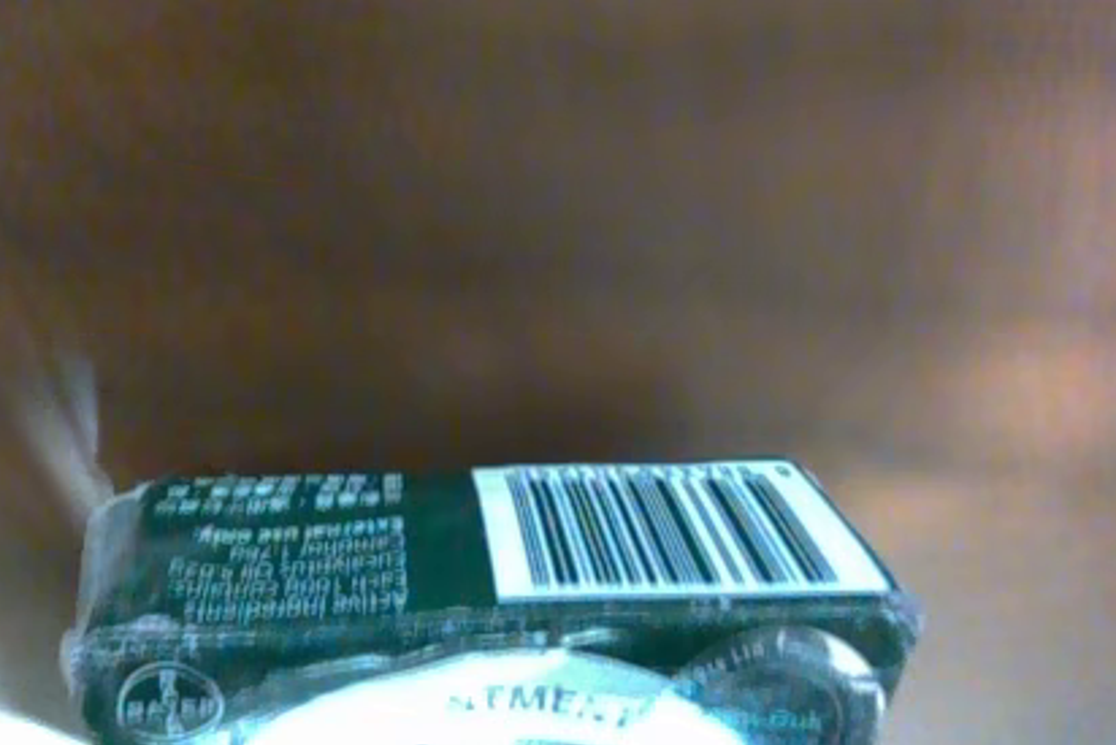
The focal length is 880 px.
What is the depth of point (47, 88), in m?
0.064
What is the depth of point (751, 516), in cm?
7.0
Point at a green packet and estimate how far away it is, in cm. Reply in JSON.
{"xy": [480, 700], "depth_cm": 6.2}
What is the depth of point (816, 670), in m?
0.064
